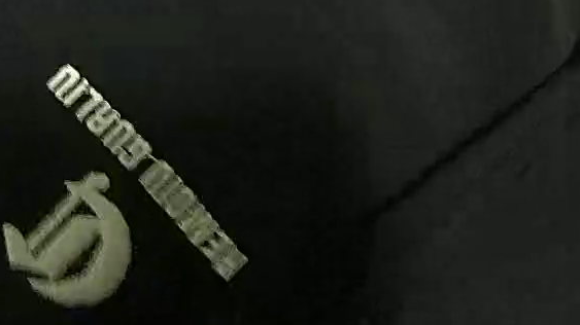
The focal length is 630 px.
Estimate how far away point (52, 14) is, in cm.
11.3
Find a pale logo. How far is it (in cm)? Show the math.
Pixel: (74, 258)
Opposite edges: (54, 209), (92, 304)
Size in the image = √((92 − 54)² + (304 − 209)²) = 102 px
True size ≈ 1.9 cm
Distance from the camera = focal length × true size ÷ size in the image = 630 × 1.9 ÷ 102 = 11.7 cm
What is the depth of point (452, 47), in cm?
13.4
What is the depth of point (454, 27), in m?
0.134
